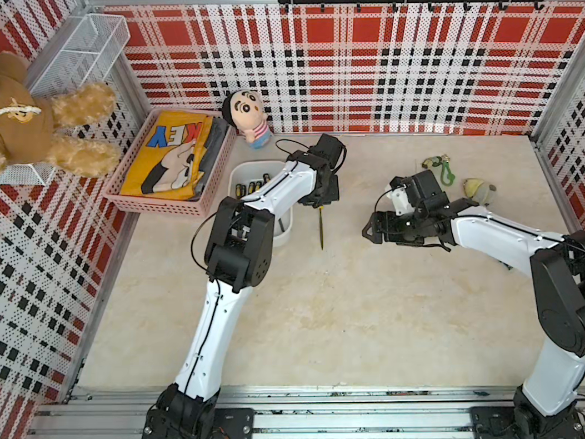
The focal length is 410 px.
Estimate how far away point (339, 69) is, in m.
1.12
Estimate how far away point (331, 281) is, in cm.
95.1
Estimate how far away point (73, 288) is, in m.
0.89
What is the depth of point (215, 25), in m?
1.00
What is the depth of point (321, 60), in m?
1.09
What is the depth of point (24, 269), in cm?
74.9
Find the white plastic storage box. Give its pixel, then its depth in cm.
(242, 171), 107.9 cm
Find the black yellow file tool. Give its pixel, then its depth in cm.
(320, 218), 104.7 cm
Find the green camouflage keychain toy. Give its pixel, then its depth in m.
(428, 163), 1.155 m
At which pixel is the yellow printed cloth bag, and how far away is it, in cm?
(171, 156), 109.1 cm
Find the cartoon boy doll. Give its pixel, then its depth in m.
(242, 109), 1.103 m
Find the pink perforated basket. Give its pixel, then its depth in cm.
(165, 160), 108.6 cm
